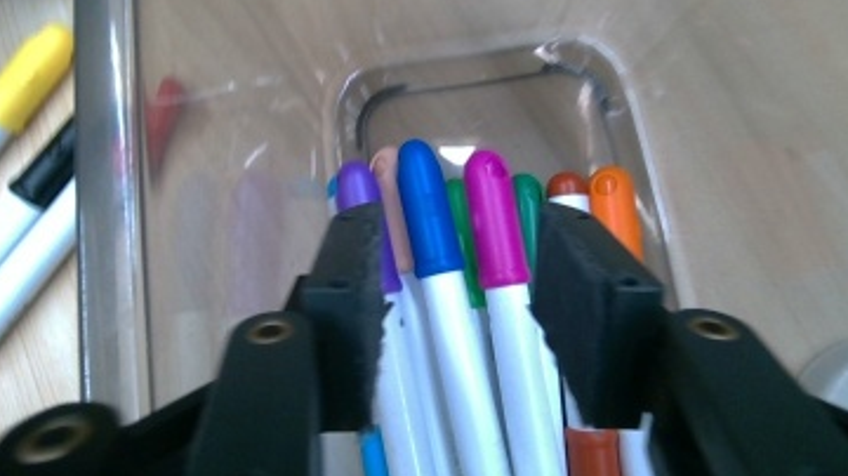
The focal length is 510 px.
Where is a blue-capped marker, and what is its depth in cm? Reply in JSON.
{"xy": [484, 465], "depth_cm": 15.9}
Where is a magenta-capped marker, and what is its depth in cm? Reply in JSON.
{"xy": [495, 220], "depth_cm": 17.2}
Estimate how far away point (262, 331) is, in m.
0.070
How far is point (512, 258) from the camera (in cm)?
17.0
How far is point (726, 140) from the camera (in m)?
0.207
